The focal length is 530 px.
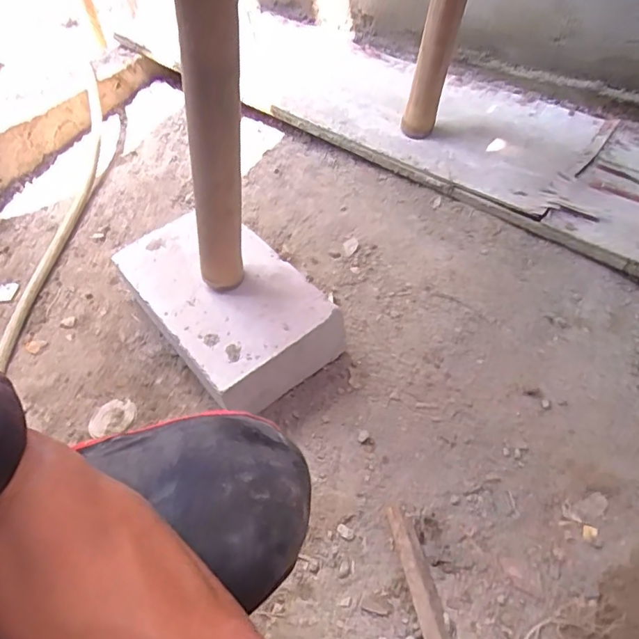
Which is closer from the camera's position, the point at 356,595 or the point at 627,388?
the point at 356,595

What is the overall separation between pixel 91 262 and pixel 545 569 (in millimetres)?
859

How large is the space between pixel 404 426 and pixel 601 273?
1.302ft

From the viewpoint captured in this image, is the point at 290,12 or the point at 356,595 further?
the point at 290,12

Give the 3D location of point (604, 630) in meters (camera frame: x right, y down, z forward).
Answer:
(0.285, 0.311, 0.526)

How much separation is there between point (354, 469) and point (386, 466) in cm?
4.1

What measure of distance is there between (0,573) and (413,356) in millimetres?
613

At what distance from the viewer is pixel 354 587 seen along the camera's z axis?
0.587 m

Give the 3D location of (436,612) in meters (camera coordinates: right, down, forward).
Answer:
(0.120, 0.303, 0.544)

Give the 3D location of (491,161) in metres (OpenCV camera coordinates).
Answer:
(0.295, -0.271, 0.903)

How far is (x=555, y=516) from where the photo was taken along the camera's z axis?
0.621m

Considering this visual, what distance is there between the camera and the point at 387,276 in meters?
0.874

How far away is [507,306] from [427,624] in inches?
18.41

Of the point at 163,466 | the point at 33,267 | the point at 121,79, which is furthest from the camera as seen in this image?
the point at 121,79

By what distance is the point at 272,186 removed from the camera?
1.032 metres

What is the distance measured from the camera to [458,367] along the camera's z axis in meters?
0.764

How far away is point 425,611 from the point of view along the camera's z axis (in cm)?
54.1

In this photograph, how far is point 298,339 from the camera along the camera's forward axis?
681 mm

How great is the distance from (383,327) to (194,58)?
1.507 ft

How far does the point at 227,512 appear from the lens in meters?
0.298

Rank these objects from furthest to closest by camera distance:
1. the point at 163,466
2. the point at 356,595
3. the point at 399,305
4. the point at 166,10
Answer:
1. the point at 166,10
2. the point at 399,305
3. the point at 356,595
4. the point at 163,466

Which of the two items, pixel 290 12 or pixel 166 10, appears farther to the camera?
pixel 166 10

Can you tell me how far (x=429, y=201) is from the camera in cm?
92.7
